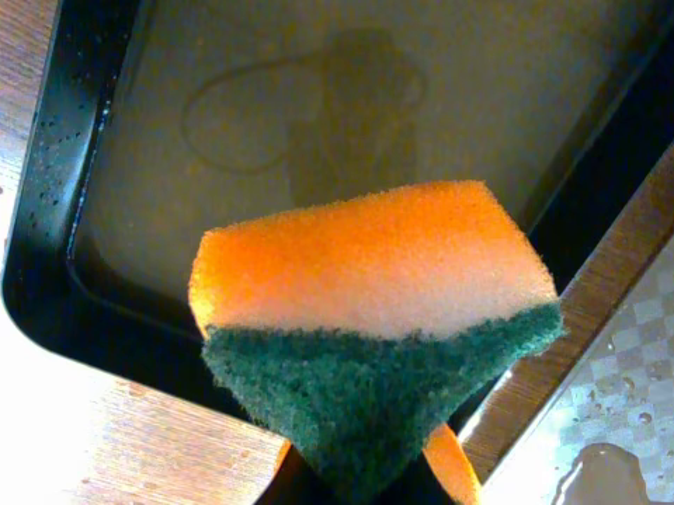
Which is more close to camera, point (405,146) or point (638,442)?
Point (405,146)
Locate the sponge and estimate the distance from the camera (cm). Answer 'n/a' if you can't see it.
(372,323), 6.0 cm
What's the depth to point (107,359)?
About 18.6 cm
